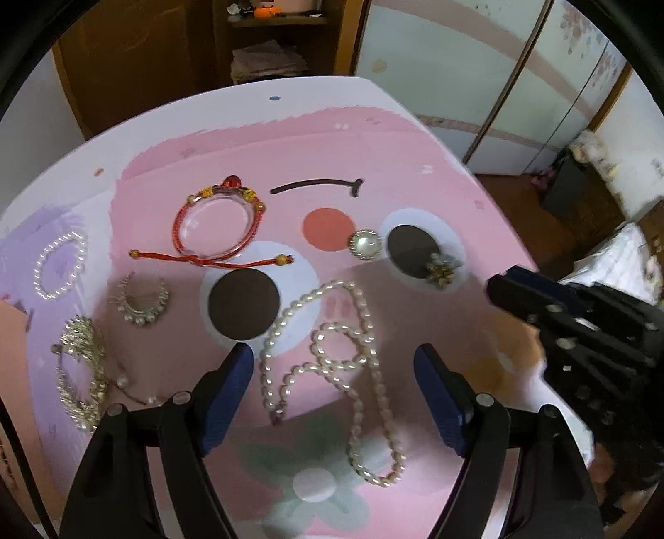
The bench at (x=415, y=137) and the round pearl brooch: which is further from the camera? Answer: bench
Could you tell me the width of the round pearl brooch (m)? Answer: 0.021
Straight-line distance, the round pearl brooch at (x=364, y=244) to the bench (m)? Answer: 0.165
What is the distance between the camera and the curved pearl hair clip (m)? Answer: 0.123
